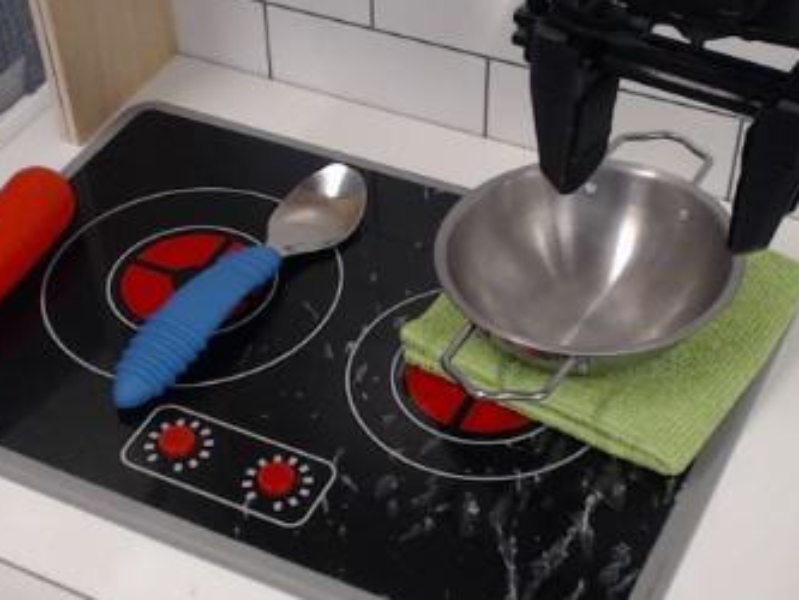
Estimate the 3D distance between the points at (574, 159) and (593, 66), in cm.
2.9
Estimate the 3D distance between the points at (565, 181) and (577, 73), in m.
0.04
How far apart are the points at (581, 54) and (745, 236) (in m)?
0.07
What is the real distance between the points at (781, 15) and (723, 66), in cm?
2.2
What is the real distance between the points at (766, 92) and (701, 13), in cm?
2.8
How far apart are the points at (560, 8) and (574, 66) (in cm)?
1.7
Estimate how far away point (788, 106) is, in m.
0.36
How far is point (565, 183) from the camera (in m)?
0.42
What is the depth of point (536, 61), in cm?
39.5
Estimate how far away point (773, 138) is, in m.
0.37
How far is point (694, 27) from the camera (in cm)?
36.3
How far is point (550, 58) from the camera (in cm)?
39.1
